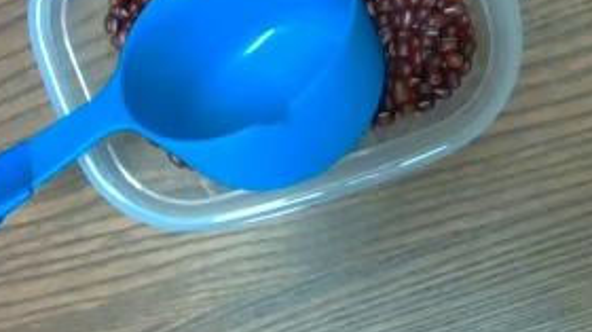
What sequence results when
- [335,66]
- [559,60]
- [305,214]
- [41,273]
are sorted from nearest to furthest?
[335,66], [559,60], [305,214], [41,273]

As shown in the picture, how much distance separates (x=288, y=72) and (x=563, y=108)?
0.406 feet

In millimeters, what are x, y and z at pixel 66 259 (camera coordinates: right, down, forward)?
(-106, 43, 337)

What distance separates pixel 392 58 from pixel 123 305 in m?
0.18

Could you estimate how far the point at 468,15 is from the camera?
9.71 inches

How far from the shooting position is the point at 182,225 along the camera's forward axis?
247 millimetres

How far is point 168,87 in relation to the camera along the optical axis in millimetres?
246

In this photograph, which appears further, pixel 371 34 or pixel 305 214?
pixel 305 214

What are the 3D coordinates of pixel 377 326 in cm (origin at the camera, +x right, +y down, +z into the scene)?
(3.9, 7.6, 32.6)

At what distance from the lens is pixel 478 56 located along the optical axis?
0.25 metres

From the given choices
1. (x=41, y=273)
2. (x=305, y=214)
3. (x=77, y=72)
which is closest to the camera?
(x=77, y=72)

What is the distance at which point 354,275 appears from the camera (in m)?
0.32

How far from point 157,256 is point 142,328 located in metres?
0.04

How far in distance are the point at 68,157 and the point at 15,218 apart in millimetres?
122

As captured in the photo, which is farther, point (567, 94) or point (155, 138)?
point (567, 94)

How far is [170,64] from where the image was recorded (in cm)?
25.2

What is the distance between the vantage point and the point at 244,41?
270mm

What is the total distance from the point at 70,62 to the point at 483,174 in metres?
0.18

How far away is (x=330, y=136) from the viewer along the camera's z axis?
220 mm

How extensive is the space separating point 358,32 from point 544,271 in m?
0.16

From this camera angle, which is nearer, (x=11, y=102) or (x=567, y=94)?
(x=567, y=94)

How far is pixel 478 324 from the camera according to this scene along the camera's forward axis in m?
0.32

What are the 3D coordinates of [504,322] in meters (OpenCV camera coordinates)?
(0.099, 0.074, 0.317)
